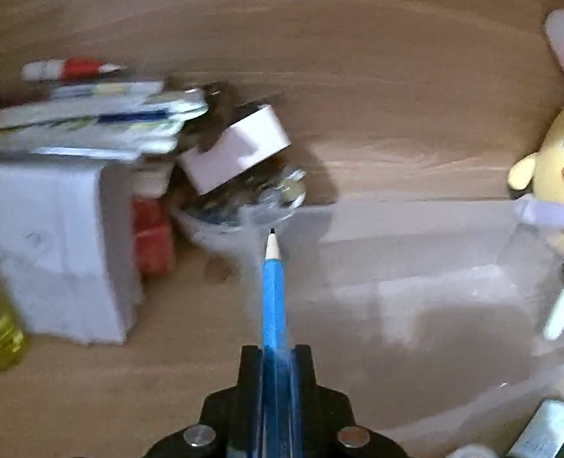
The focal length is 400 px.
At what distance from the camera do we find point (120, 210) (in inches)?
8.75

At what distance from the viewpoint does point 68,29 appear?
0.258 m

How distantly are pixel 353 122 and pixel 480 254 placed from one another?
0.557 feet

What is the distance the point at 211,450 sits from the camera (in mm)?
71

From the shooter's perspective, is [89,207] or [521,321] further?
[521,321]

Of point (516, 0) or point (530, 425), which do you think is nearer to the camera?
point (530, 425)

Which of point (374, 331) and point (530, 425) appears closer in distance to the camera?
point (530, 425)

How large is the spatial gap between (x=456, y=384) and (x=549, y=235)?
0.154m

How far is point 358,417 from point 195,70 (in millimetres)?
285

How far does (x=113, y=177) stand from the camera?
0.200m

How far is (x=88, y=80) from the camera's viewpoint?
265mm

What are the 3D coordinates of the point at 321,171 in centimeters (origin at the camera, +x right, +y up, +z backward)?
(3.9, 5.6, -39.0)

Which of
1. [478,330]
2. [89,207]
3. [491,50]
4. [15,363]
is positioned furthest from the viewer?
[491,50]

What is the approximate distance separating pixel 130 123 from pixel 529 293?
34.9 centimetres

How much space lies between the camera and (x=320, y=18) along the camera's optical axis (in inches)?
11.82

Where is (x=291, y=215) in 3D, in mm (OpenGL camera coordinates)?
(6, 9, -260)

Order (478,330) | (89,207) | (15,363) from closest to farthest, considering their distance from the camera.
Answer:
(89,207) < (15,363) < (478,330)

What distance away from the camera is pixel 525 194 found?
0.428 meters

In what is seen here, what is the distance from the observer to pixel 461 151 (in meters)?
0.408

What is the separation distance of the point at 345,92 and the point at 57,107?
241mm

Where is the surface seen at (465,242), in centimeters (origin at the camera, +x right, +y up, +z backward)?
(15.9, -1.0, -32.2)

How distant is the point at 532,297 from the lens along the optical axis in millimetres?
310

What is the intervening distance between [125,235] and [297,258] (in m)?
0.121
